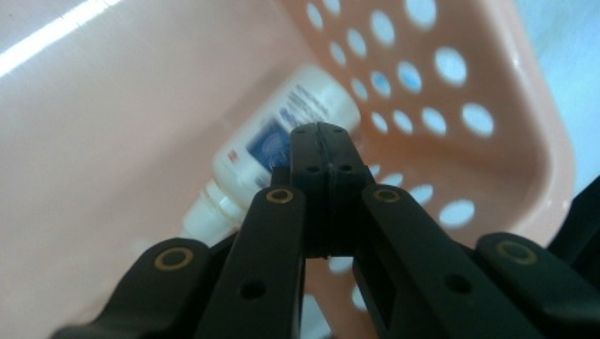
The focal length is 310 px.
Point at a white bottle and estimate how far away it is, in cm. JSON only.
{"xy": [312, 99], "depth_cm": 10.5}
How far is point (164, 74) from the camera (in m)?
0.118
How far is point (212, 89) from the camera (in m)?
0.123
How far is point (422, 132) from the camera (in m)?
0.098
